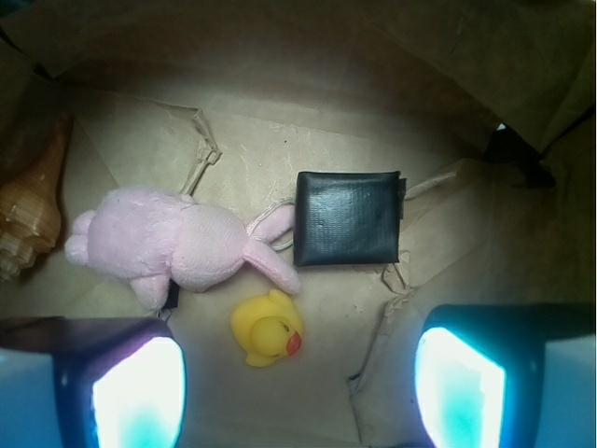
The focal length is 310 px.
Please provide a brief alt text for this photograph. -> A pink plush toy, a yellow toy duck, a black square object and a shell lie on creased brown paper.
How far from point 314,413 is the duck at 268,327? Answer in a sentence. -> As the crow flies, the duck at 268,327 to point 314,413 is 5.7 cm.
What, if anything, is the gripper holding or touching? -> Nothing
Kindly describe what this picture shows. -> The picture shows a pink plush toy lying beside a black square object, with a yellow toy duck below them and a brown spiral shell at the left, all on wrinkled brown paper, while two brightly lit gripper fingers appear at the bottom.
